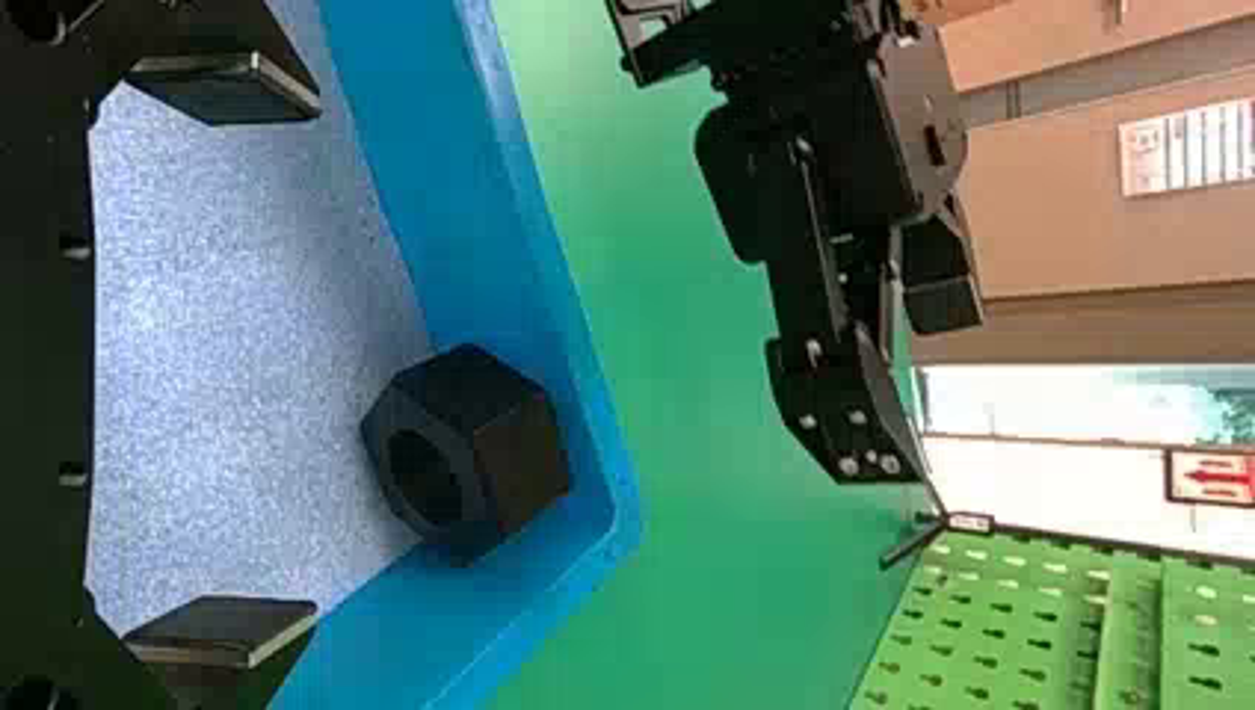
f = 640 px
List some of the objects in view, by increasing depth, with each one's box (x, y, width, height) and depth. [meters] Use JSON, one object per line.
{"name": "black hexagonal nut", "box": [361, 346, 210, 219], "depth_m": 0.263}
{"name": "blue tray", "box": [275, 0, 364, 707], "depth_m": 0.283}
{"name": "green pegboard", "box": [852, 532, 403, 178], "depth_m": 0.803}

